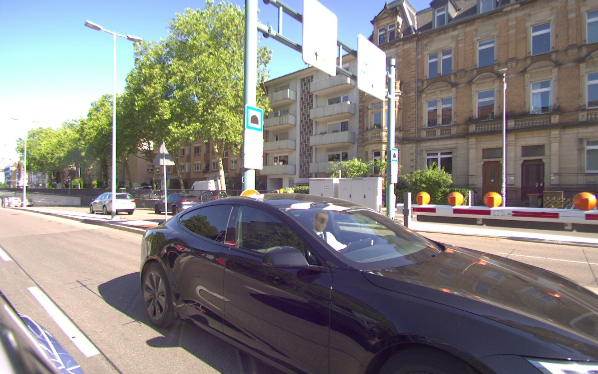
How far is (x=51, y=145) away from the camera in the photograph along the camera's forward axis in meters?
64.3

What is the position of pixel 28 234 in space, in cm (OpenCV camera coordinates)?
(-911, 162, 1064)

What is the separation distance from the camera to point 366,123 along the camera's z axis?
2842 centimetres

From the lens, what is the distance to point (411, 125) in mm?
26527

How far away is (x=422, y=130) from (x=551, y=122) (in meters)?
8.39

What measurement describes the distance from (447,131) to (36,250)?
2612cm

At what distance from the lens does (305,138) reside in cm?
3614

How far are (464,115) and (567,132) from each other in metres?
6.35

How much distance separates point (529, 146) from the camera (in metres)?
21.6

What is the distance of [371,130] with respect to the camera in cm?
2702

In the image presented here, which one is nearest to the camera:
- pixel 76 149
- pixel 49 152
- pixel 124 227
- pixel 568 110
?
pixel 124 227

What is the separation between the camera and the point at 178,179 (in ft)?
170

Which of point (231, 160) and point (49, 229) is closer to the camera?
point (49, 229)

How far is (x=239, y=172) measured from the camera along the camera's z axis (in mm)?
40266

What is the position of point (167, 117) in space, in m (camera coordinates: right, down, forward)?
(-11.63, -6.03, 28.40)

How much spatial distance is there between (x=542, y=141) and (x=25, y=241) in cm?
2768

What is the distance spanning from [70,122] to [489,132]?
7684 centimetres

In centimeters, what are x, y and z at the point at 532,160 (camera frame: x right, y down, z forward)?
(1649, -169, 2148)

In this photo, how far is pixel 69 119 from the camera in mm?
66599

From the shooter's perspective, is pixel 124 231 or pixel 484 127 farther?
pixel 484 127

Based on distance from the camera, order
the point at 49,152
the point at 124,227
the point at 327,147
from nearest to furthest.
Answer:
the point at 124,227
the point at 327,147
the point at 49,152

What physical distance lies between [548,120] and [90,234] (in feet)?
86.5

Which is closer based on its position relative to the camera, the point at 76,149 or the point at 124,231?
the point at 124,231
